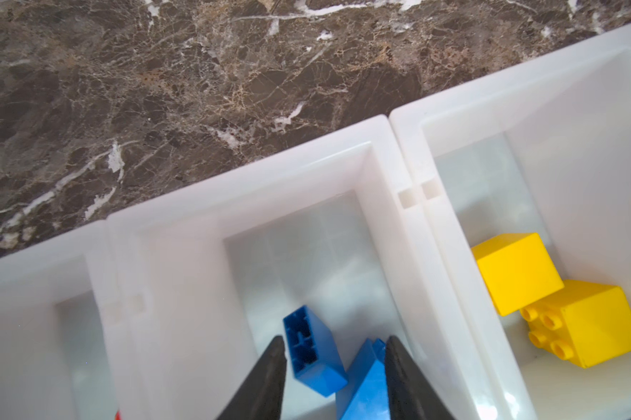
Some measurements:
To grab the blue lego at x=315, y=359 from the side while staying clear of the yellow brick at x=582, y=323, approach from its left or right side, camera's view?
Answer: Left
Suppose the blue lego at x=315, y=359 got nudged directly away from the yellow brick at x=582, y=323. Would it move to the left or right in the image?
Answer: Left
